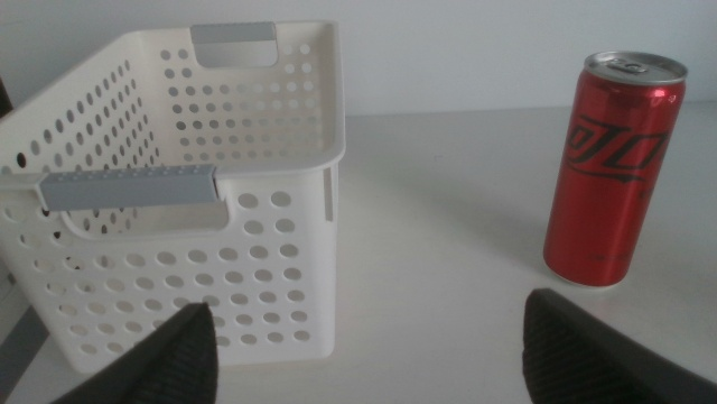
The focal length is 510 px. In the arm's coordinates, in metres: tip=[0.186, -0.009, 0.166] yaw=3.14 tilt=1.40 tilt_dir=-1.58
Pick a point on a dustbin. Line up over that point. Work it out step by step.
Dustbin: pixel (179, 202)
Going straight down, the gripper lands: below the picture
Error right in the picture ≈ -0.083 m
Error up in the picture ≈ 0.109 m
Picture right, in the arm's axes = (cos(yaw), sin(yaw)) = (cos(3.14), sin(3.14)) = (-1.000, 0.002)
Picture up, in the arm's axes = (-sin(yaw), cos(yaw)) = (-0.002, -1.000)
Move = error right × picture right + error up × picture up = -0.083 × (-1.000, 0.002) + 0.109 × (-0.002, -1.000) = (0.083, -0.109) m
Target = tip + move = (0.186, -0.009) + (0.083, -0.109) = (0.269, -0.118) m
Distance to move = √(0.083² + (-0.109)²) = 0.137 m
Already lined up (within 0.02 m)? 0.137 ≥ 0.02, so no
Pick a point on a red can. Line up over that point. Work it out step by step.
Red can: pixel (615, 168)
Going straight down, the gripper lands: below the picture
Error right in the picture ≈ 0.143 m
Error up in the picture ≈ 0.169 m
Picture right, in the arm's axes = (cos(yaw), sin(yaw)) = (cos(3.14), sin(3.14)) = (-1.000, 0.002)
Picture up, in the arm's axes = (-sin(yaw), cos(yaw)) = (-0.002, -1.000)
Move = error right × picture right + error up × picture up = 0.143 × (-1.000, 0.002) + 0.169 × (-0.002, -1.000) = (-0.143, -0.169) m
Target = tip + move = (0.186, -0.009) + (-0.143, -0.169) = (0.043, -0.178) m
Distance to move = √((-0.143)² + (-0.169)²) = 0.221 m
Already lined up (within 0.02 m)? 0.221 ≥ 0.02, so no
